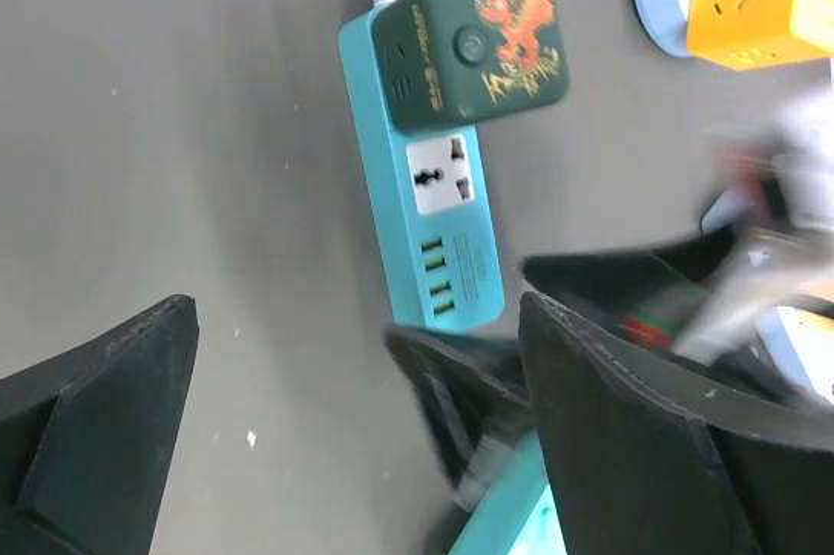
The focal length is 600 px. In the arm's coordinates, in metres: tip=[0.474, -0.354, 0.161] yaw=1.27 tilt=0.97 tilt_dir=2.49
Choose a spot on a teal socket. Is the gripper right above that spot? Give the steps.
Teal socket: pixel (443, 232)
Spot straight below the gripper: (222, 278)
Gap right in the image ≈ 0.099 m
Gap up in the image ≈ 0.021 m
Image right, in the arm's axes = (cos(yaw), sin(yaw)) = (cos(1.27), sin(1.27)) = (0.296, 0.955)
Image up, in the arm's axes = (-sin(yaw), cos(yaw)) = (-0.955, 0.296)
Move = gap right * image right + gap up * image up = 0.099 * (0.296, 0.955) + 0.021 * (-0.955, 0.296) = (0.009, 0.101) m
Target = tip + move = (0.474, -0.354) + (0.009, 0.101) = (0.483, -0.253) m
Distance to move = sqrt(0.009^2 + 0.101^2) = 0.101 m
Lined up (within 0.02 m)? 0.101 >= 0.02, so no
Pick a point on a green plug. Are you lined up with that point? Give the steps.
Green plug: pixel (469, 42)
Spot straight below the gripper: (222, 278)
Gap right in the image ≈ 0.068 m
Gap up in the image ≈ 0.089 m
Image right, in the arm's axes = (cos(yaw), sin(yaw)) = (cos(1.27), sin(1.27)) = (0.296, 0.955)
Image up, in the arm's axes = (-sin(yaw), cos(yaw)) = (-0.955, 0.296)
Move = gap right * image right + gap up * image up = 0.068 * (0.296, 0.955) + 0.089 * (-0.955, 0.296) = (-0.065, 0.091) m
Target = tip + move = (0.474, -0.354) + (-0.065, 0.091) = (0.409, -0.263) m
Distance to move = sqrt((-0.065)^2 + 0.091^2) = 0.112 m
Lined up (within 0.02 m)? 0.112 >= 0.02, so no
